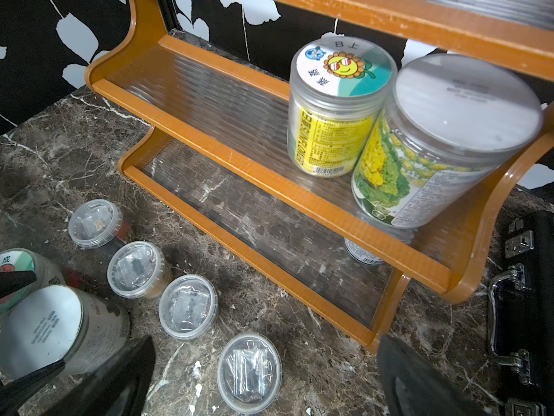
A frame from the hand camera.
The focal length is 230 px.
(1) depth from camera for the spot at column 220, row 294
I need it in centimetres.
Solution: 33.9 centimetres
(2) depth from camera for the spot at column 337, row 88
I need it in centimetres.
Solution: 18.1 centimetres
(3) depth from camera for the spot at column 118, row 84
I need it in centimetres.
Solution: 32.1 centimetres
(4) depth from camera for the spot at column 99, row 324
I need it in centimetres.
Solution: 25.4 centimetres
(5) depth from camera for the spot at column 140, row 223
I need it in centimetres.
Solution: 39.1 centimetres
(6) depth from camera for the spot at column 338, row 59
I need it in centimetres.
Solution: 19.7 centimetres
